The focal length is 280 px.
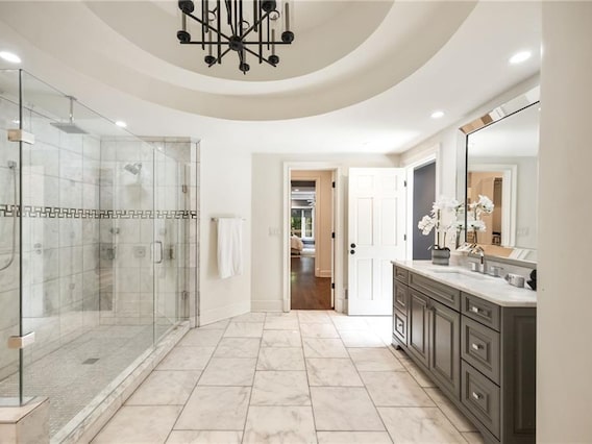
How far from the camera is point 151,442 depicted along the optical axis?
1.57 m

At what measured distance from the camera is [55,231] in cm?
254

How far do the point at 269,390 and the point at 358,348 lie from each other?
1129 mm

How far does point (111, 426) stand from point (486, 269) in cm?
290

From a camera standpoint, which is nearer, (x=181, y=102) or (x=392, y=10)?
(x=392, y=10)

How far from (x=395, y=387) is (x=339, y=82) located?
2486 millimetres

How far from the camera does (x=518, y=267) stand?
206 centimetres

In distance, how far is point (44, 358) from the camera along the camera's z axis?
222 centimetres

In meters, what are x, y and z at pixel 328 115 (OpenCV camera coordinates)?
(0.29, -0.98, 2.57)

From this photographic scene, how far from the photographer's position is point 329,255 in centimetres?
656

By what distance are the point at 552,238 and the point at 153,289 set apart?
3.35 meters

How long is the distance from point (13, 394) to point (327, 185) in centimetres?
594

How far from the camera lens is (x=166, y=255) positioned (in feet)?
10.8

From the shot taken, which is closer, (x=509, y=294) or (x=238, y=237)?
(x=509, y=294)

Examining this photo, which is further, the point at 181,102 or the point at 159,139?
the point at 159,139

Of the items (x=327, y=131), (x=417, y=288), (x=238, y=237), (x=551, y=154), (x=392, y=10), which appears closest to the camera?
(x=551, y=154)

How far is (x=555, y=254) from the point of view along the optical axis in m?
1.17

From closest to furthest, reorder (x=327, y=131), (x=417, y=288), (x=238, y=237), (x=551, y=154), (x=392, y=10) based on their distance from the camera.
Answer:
(x=551, y=154) → (x=392, y=10) → (x=417, y=288) → (x=327, y=131) → (x=238, y=237)

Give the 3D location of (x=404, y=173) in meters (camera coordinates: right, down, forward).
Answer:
(1.47, -0.66, 3.88)

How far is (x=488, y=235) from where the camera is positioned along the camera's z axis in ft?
7.76

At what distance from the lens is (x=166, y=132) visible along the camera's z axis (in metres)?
3.09

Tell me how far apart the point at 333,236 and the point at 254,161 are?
1.62m

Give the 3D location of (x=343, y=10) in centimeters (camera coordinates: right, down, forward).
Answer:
(31, -142, 190)
